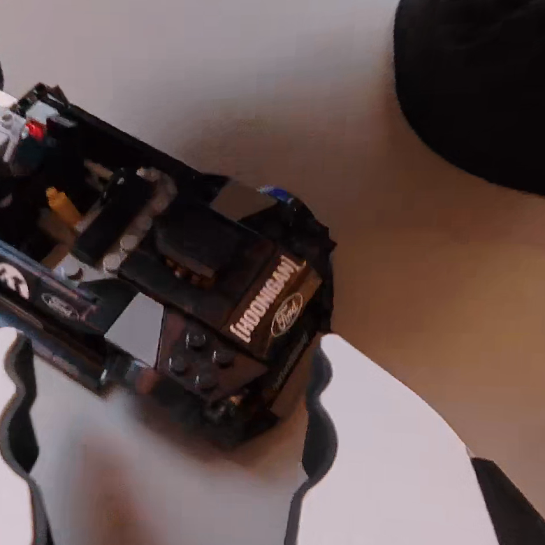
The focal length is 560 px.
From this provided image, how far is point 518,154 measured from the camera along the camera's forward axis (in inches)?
9.01

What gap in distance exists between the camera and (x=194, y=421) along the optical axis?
0.15 m

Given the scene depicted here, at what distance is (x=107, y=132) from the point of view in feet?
0.57

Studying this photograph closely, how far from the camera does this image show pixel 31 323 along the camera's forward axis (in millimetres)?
157

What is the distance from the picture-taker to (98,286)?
0.15m

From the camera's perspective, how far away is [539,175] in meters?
0.23
